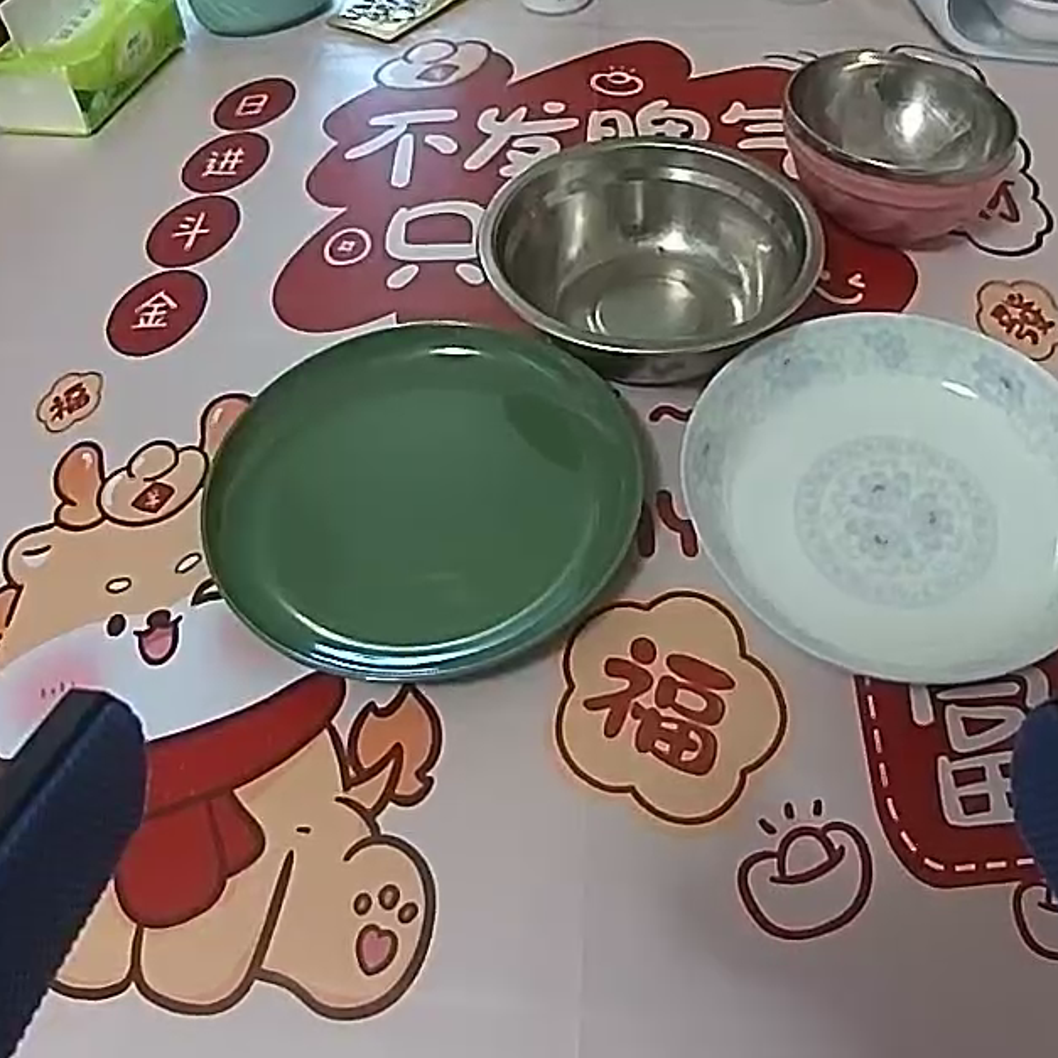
the green plate at <427, 493> how wide
~17.7 cm.
Range to the patterned plate at <906, 493>?
~40.6 cm.
